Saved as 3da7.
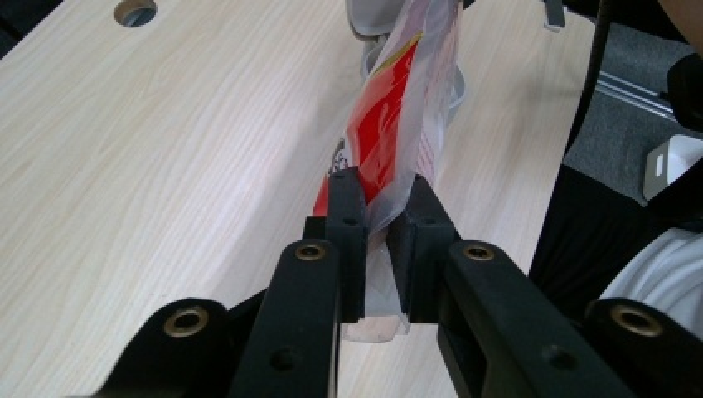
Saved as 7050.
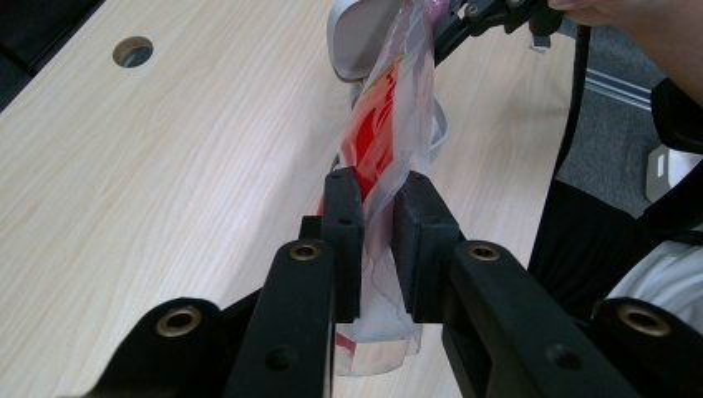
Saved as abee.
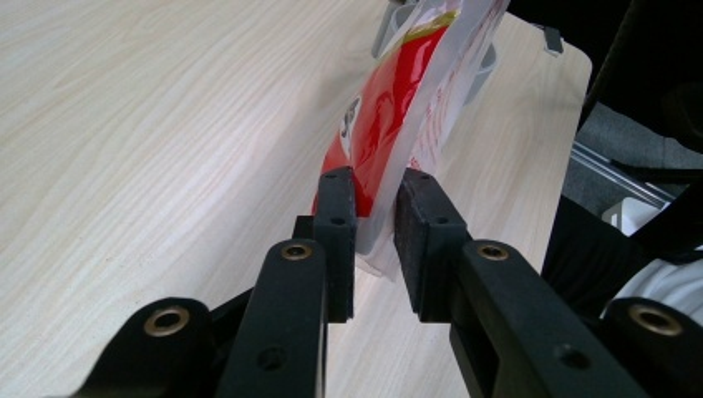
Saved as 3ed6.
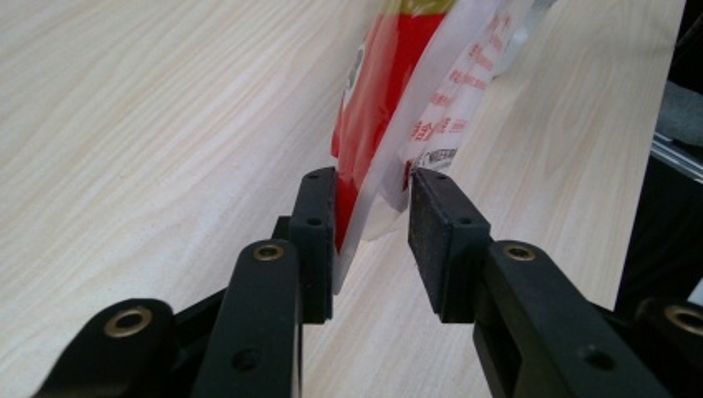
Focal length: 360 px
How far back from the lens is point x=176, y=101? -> 23.9 cm
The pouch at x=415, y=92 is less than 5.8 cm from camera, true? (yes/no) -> no
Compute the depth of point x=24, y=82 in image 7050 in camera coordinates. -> 118.2 cm
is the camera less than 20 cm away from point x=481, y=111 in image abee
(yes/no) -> no
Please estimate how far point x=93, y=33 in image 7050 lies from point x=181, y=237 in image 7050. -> 31.0 cm
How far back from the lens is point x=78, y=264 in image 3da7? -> 32.1 cm
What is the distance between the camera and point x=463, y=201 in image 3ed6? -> 9.1 cm
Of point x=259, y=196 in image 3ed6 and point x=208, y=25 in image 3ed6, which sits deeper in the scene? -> point x=208, y=25 in image 3ed6
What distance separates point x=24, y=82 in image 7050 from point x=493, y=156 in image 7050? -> 150.5 cm
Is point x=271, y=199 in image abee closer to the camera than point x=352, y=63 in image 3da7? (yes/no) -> yes
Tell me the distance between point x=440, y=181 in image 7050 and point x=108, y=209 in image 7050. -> 34.8 cm
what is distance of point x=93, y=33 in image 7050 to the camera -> 45.5 cm
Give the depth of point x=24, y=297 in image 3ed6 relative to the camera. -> 17.7 cm
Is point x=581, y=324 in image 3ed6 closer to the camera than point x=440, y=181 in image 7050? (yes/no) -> yes
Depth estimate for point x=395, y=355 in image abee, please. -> 25.1 cm
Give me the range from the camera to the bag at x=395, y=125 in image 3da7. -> 11.1 cm
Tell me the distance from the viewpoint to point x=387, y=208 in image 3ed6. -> 12.3 cm
